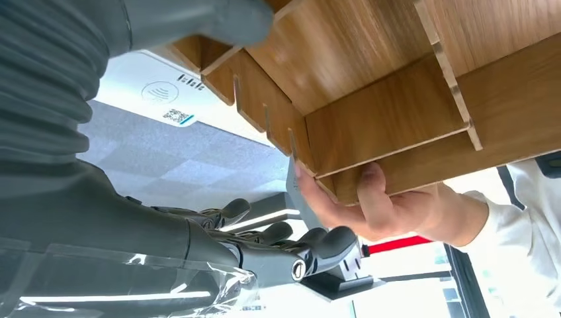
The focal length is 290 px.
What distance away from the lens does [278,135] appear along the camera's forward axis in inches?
7.89

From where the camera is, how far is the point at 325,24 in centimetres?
17.6

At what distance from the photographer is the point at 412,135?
0.184m

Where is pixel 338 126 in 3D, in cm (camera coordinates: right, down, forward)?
(4.6, -2.8, 22.3)

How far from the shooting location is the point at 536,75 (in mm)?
168

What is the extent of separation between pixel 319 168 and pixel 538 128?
0.135 m

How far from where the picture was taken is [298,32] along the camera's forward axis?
0.180 m

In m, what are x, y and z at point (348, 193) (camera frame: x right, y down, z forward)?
(0.055, 0.025, 0.228)

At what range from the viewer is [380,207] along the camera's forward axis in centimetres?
20.2

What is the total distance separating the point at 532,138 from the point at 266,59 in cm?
17.0

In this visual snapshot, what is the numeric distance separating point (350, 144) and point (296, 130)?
4.2cm

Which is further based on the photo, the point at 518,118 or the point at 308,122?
the point at 308,122

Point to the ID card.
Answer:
(295, 192)

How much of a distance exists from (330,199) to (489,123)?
12.0 cm

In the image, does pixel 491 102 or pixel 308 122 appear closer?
pixel 491 102

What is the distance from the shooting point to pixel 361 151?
0.675 feet

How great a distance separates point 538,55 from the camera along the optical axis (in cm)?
17.0
